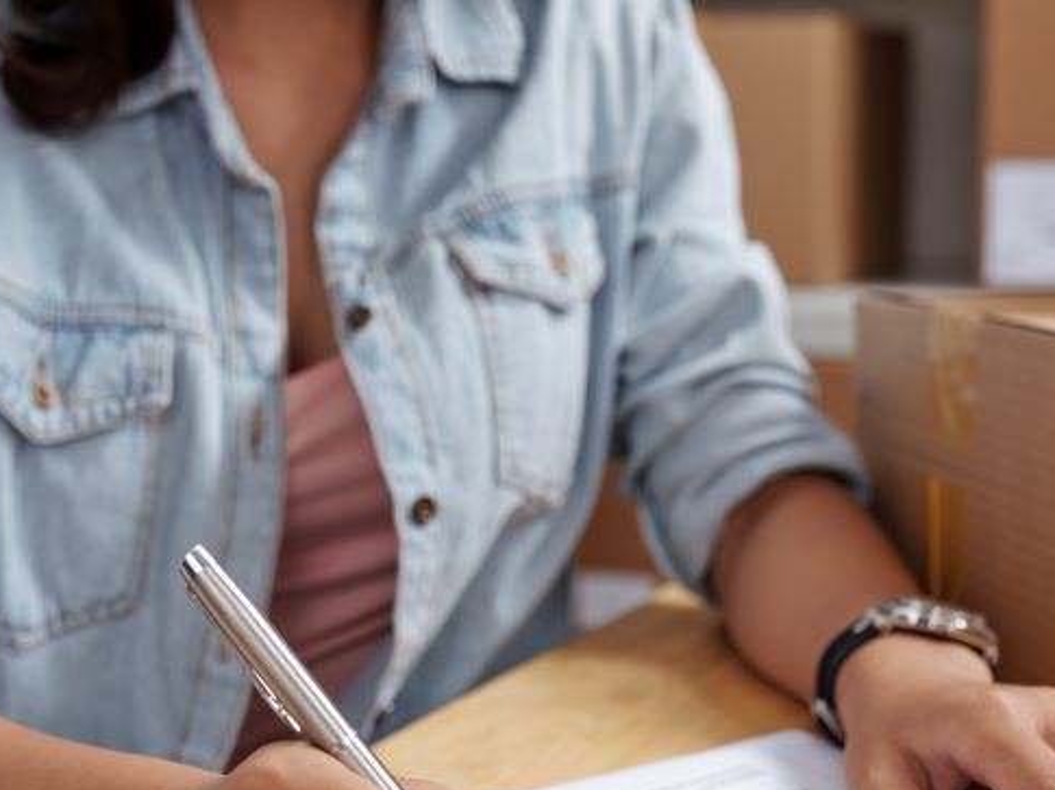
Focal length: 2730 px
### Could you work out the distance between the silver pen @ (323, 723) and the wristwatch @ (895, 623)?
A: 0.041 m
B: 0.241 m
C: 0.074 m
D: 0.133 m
B: 0.241 m

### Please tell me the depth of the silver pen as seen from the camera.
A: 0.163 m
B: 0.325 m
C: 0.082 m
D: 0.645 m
D: 0.645 m

